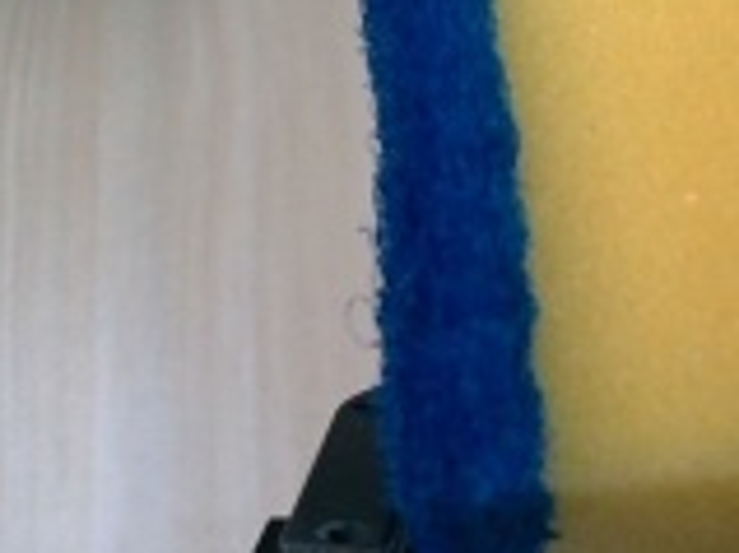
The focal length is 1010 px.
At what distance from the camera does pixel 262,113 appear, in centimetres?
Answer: 32.1 cm
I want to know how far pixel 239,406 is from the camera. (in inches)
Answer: 10.4 in
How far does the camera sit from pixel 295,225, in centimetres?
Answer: 29.6 cm
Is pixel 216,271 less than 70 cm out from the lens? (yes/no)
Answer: Yes
